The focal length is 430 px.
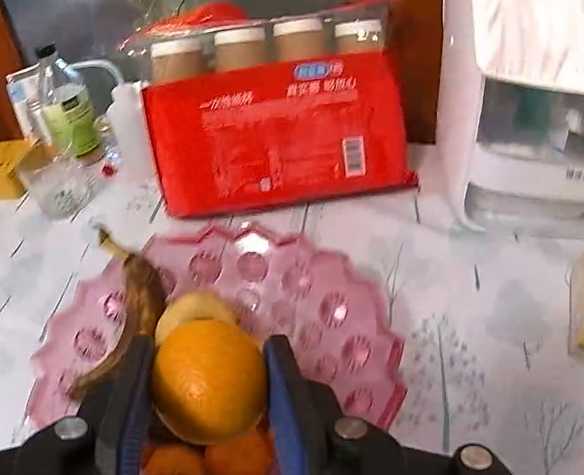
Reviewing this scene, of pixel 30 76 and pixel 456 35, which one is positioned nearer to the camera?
pixel 456 35

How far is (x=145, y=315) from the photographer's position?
12.94 inches

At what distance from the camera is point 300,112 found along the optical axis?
1.414 feet

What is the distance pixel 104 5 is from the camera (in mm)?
533

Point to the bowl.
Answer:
(346, 321)

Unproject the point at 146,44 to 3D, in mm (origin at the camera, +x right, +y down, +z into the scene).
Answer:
(-150, -211, 409)

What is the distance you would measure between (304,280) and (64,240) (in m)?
0.321

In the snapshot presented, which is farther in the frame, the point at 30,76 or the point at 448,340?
the point at 30,76

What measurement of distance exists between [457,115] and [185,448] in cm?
38.2

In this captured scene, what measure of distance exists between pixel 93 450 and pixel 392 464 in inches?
2.34

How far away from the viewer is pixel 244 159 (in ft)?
1.456

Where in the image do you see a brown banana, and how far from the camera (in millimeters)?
[136,305], 330 millimeters

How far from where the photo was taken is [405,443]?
300 mm

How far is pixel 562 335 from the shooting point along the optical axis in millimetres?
351

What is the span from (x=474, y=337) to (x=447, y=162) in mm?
198

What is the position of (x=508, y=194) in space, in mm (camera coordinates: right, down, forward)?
(236, -45, 417)

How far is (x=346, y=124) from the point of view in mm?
443

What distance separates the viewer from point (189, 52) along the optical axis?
16.11 inches

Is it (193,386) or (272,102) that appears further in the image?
(272,102)
